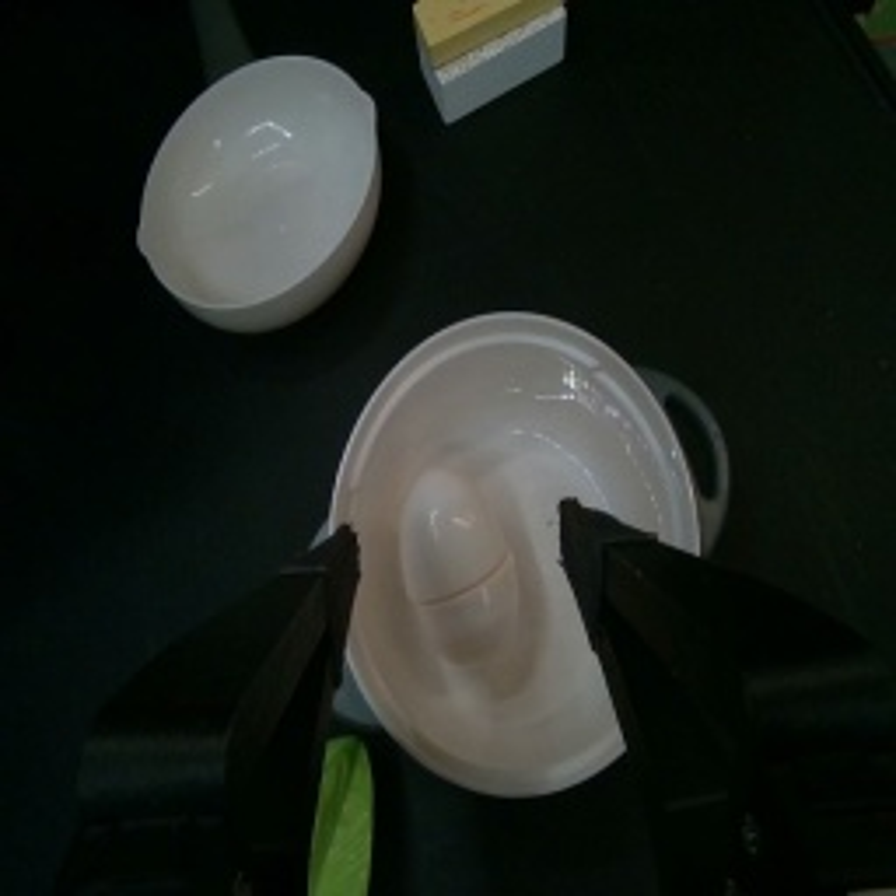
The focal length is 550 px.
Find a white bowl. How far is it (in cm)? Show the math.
Location: (260, 194)
Edge pixels: (186, 111), (349, 274)
Span in pixels = sqrt((349 - 186)**2 + (274 - 111)**2) = 231 px
Physical span ~ 11.4 cm
Depth = focal length * physical span / span in pixels = 550 * 11.4 / 231 = 27.1 cm
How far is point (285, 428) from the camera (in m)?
0.25
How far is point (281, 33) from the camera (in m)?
0.32
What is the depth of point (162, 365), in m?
0.27
